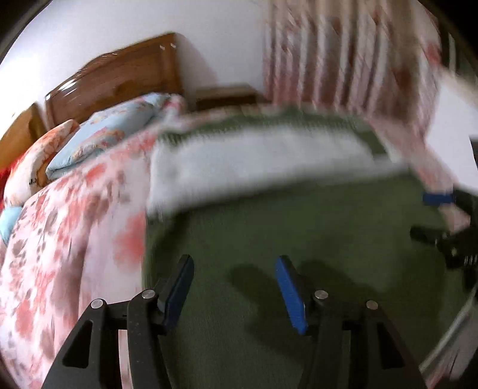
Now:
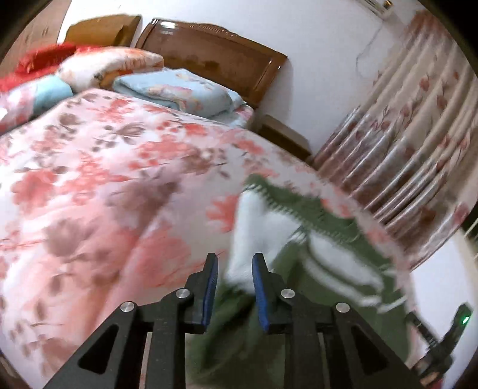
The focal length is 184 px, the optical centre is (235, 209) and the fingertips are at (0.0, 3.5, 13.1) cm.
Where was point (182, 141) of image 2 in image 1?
[83, 198]
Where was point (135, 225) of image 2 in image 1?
[70, 309]
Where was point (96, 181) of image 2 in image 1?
[44, 288]
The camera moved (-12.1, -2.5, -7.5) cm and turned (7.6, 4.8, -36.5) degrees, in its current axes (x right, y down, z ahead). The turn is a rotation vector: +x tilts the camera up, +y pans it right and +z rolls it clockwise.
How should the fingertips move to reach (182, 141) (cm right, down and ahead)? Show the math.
In image 1: (83, 198)
Lens distortion: too large to triangulate
Depth ≈ 28.2 cm
Right of the camera ≈ -8.8 cm
Down from the camera ≈ -11.1 cm
From the fingertips = (right, down, depth) − fingertips = (-8.8, -11.1, 28.2) − (0.0, 3.5, 13.1) = (-8.8, -14.6, 15.1) cm
Between the fingers? no
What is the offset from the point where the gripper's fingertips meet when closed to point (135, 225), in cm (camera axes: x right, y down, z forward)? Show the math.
In image 1: (70, 309)
Lens distortion: too large to triangulate
Depth ≈ 16.5 cm
Right of the camera ≈ -10.1 cm
Down from the camera ≈ 1.7 cm
From the fingertips = (right, down, depth) − fingertips = (-10.1, 1.7, 16.5) − (0.0, 3.5, 13.1) = (-10.1, -1.8, 3.4) cm
Between the fingers? no
